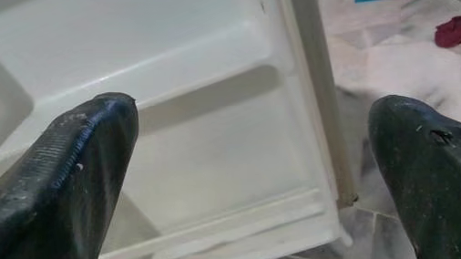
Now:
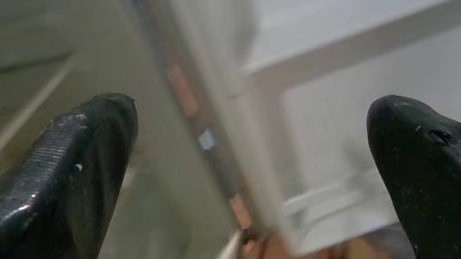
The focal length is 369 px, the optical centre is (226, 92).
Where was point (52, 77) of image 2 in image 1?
out of view
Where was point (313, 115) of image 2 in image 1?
[131, 171]
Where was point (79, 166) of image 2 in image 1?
on the gripper
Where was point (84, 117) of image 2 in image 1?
on the gripper
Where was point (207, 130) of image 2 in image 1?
hidden
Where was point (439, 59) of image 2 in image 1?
[230, 126]
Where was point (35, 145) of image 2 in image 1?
on the gripper
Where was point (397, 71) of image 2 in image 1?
[193, 136]
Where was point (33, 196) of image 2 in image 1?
on the gripper
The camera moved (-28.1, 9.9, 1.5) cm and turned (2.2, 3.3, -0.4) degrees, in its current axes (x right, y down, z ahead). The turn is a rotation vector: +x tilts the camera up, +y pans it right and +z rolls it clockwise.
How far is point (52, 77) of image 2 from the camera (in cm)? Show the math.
In image 1: out of view, so can't triangulate
Estimated depth ≈ 42.1 cm
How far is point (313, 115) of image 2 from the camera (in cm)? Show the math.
In image 1: (131, 171)
Lens distortion: small
Corrected for the turn = (131, 171) rotated by (-2.2, -3.3, 0.4) degrees = (106, 187)
Disparity in x = 106 - 313 = -207 px
Pixels from centre = 106 - 226 = -120 px
Depth = (focal length * move right - pixels from centre * move ahead) / disparity = (369 * (-28.1) - (-120) * 1.5) / (-207) = (-10368.9 - (-180)) / (-207) = -10188.9 / (-207) = 49.2 cm
